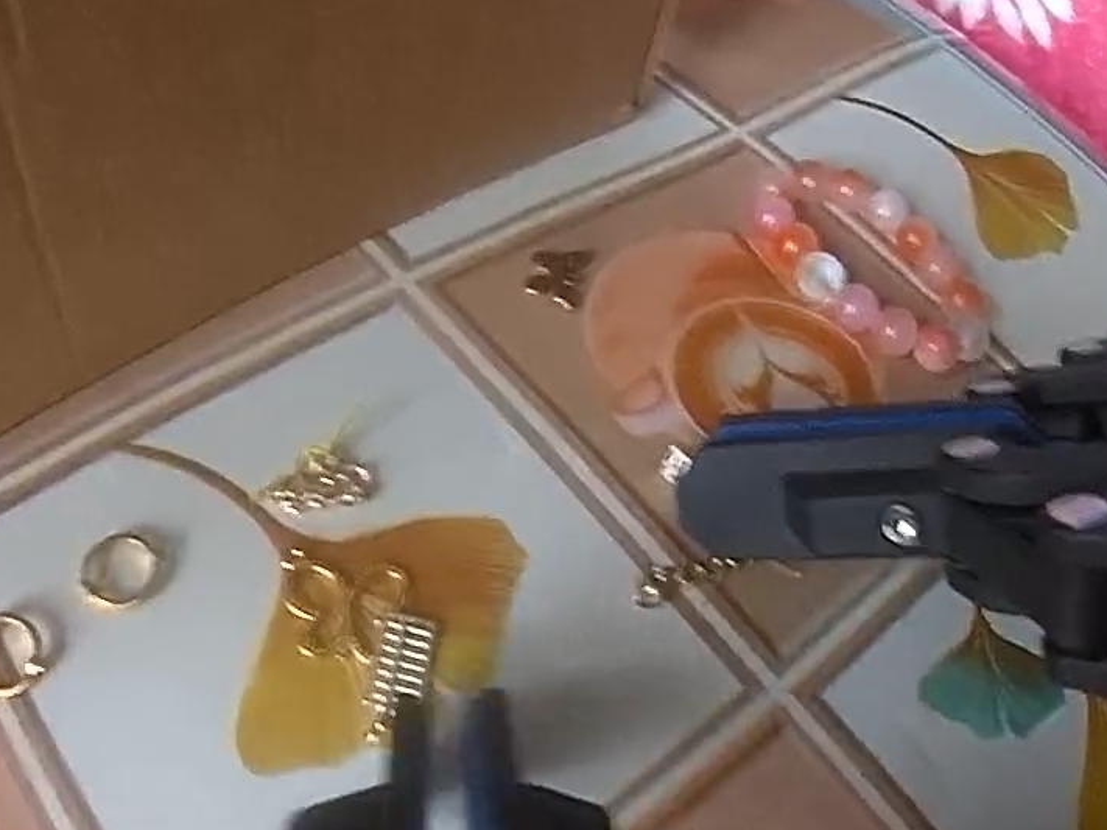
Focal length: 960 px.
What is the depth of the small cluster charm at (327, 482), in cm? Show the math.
Actual size ≈ 1.7 cm
Edges: (281, 521), (359, 457)
Size in pixels = √((359 − 281)² + (521 − 457)²) = 101 px
Depth = focal length × actual size ÷ size in pixels = 960 × 1.7 ÷ 101 = 16.2 cm
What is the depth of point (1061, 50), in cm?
26.8
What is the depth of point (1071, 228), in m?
0.207
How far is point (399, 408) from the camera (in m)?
0.163
